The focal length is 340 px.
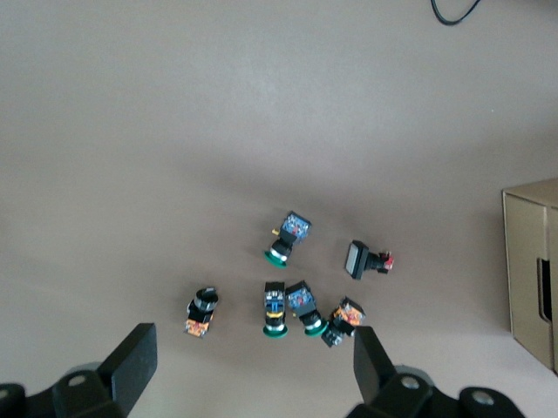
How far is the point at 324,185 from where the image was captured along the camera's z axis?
487 millimetres

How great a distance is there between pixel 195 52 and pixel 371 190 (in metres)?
0.308

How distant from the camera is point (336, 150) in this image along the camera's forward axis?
0.475 meters

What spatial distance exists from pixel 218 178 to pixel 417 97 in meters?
0.298

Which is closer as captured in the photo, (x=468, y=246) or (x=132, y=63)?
(x=132, y=63)

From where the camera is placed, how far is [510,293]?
51.3 cm

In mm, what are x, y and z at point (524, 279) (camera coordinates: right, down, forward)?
(343, 98, 471)

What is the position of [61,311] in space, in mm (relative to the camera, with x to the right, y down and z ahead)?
(-354, 163, 539)

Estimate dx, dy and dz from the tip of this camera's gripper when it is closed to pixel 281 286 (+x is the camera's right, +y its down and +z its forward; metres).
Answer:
(0.011, 0.055, 0.343)

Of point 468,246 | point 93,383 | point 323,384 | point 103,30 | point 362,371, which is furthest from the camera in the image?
point 323,384

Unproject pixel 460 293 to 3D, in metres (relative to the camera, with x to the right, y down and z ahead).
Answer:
(0.279, 0.130, 0.521)

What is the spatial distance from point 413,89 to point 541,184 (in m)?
0.225

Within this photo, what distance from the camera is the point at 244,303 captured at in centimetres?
53.1

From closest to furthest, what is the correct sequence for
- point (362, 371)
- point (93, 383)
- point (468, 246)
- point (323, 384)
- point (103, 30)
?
point (93, 383)
point (362, 371)
point (103, 30)
point (468, 246)
point (323, 384)

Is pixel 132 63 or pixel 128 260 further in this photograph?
pixel 128 260

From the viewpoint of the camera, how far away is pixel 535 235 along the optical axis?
0.430 meters

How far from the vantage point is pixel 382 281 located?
20.41 inches

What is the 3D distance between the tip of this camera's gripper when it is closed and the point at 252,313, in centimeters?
38.6

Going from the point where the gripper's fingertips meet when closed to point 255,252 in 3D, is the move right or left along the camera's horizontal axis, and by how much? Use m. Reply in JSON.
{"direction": "left", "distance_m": 0.027}

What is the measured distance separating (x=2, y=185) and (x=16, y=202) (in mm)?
31

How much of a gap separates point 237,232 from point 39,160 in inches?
12.04

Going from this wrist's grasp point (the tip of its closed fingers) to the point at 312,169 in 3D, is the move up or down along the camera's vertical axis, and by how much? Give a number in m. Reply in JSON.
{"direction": "up", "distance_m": 0.118}

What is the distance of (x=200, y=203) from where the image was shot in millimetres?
496

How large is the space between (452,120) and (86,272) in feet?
1.924

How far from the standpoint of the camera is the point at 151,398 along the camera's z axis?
0.573m

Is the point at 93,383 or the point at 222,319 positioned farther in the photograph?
the point at 222,319

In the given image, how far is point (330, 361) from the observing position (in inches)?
21.72
